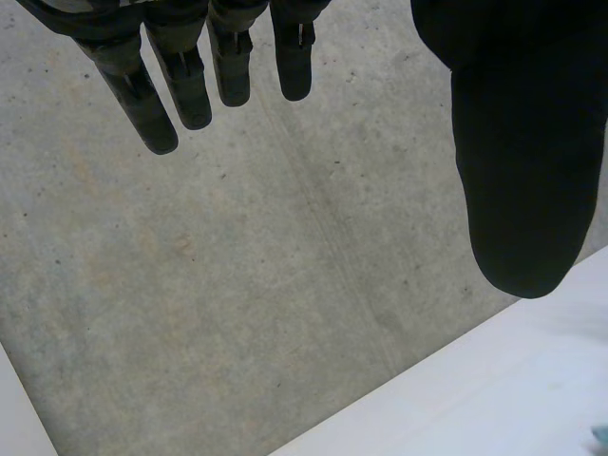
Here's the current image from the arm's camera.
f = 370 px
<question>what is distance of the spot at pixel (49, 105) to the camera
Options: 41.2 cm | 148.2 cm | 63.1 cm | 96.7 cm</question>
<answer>63.1 cm</answer>
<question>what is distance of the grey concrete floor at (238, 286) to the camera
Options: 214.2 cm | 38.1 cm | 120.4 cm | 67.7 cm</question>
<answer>67.7 cm</answer>
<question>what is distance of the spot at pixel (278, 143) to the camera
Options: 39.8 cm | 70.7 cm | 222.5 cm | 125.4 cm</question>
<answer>70.7 cm</answer>
